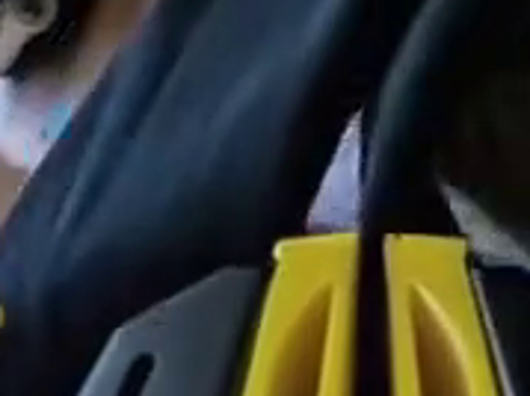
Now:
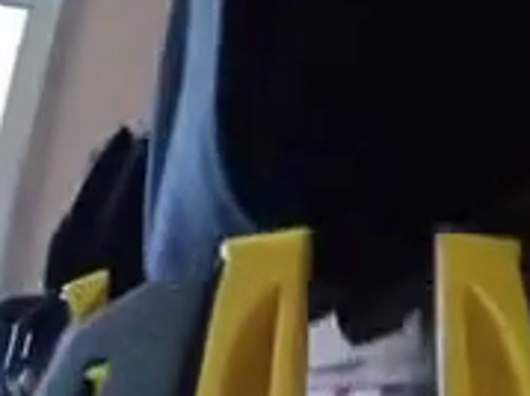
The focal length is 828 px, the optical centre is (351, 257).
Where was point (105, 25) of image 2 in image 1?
out of view
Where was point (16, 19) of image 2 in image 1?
out of view
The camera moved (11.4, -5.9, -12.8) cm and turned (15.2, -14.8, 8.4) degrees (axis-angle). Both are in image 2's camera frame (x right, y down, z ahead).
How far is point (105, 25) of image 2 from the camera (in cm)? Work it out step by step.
Same point in image 1: out of view, so can't triangulate
Depth by eye: about 169.7 cm
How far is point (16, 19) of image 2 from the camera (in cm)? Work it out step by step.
Same point in image 1: out of view, so can't triangulate
Depth by eye: about 181.5 cm
